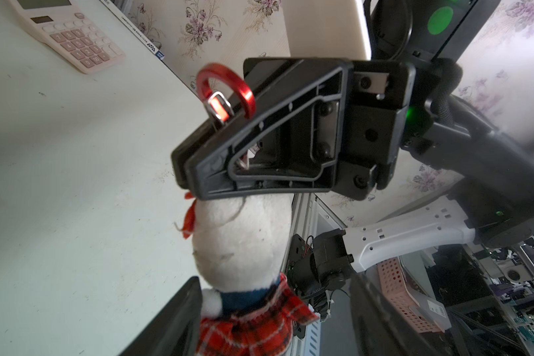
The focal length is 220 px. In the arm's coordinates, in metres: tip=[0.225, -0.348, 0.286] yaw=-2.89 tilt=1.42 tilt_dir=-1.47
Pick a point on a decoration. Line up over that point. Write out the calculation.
Decoration: at (240, 241)
Spot straight below the gripper: (263, 292)
Offset right in the image ≈ -0.024 m
Offset up in the image ≈ 0.008 m
Image right, in the arm's axes = (cos(yaw), sin(yaw)) = (cos(-2.89), sin(-2.89)) = (-0.969, -0.249)
Image up, in the arm's axes = (-sin(yaw), cos(yaw)) = (0.249, -0.969)
Move = offset right × image right + offset up × image up = -0.024 × (-0.969, -0.249) + 0.008 × (0.249, -0.969) = (0.025, -0.002) m
New position = tip + move = (0.225, -0.348) + (0.025, -0.002) = (0.250, -0.350) m
Distance to move = √(0.025² + (-0.002)²) = 0.025 m
Lined up already (within 0.02 m)? 0.025 ≥ 0.02, so no
